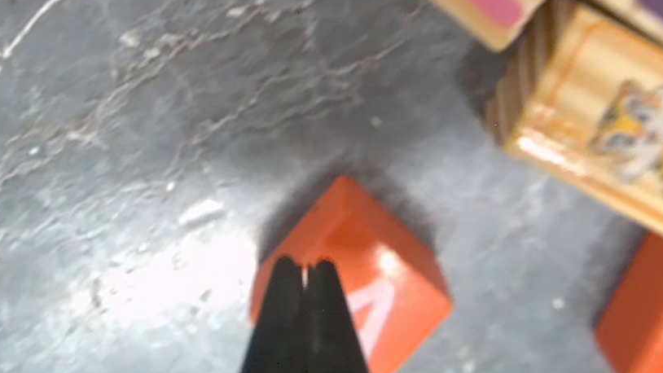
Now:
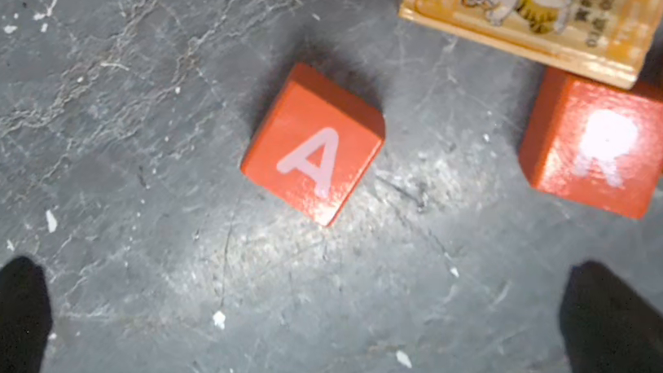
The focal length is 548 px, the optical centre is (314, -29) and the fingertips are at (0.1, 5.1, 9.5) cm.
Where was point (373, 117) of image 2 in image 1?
[431, 263]
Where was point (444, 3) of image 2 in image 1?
[566, 143]
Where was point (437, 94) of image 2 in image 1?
[509, 241]
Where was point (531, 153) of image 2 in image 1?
[626, 342]
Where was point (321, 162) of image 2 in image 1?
[364, 324]
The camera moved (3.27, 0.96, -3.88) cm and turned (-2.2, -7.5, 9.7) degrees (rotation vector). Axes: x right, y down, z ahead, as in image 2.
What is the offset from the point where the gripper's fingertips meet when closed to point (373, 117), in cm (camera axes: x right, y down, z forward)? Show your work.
In image 1: (431, 263)
Lens distortion: small
Corrected for the turn = (431, 263) rotated by (2.2, 7.5, -9.7) degrees = (553, 218)
Parallax in x = 553 − 373 = 180 px
Pixels from centre = 553 − 314 = 239 px
Depth = (focal length × move right − pixels from centre × move ahead) / parallax = (548 × 3.27 − 239 × (-3.88)) / 180 = (1791.96 − (-927.32)) / 180 = 2719.28 / 180 = 15.1 cm
Right of the camera ≈ 1.7 cm
Down from the camera ≈ 3.8 cm
Offset = (right, down, depth) − fingertips = (1.7, 3.8, 15.1) − (0.1, 5.1, 9.5) = (1.6, -1.3, 5.6) cm
If I closed now, would that point be between the fingertips? no
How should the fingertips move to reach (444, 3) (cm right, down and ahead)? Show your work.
In image 1: (566, 143)
Lens distortion: small
Corrected for the turn = (566, 143) rotated by (2.2, 7.5, -9.7) degrees = (682, 78)
Parallax in x = 682 − 444 = 238 px
Pixels from centre = 682 − 314 = 368 px
Depth = (focal length × move right − pixels from centre × move ahead) / parallax = (548 × 3.27 − 368 × (-3.88)) / 238 = (1791.96 − (-1427.84)) / 238 = 3219.8 / 238 = 13.5 cm
Right of the camera = (x − centre x) × depth / focal length = (444 − 314) × 13.5 / 548 = 3.2 cm
Down from the camera = (y − centre y) × depth / focal length = (3 − (-29)) × 13.5 / 548 = 0.8 cm
Offset = (right, down, depth) − fingertips = (3.2, 0.8, 13.5) − (0.1, 5.1, 9.5) = (3.1, -4.3, 4.0) cm
If I closed now, would that point be between the fingertips? no
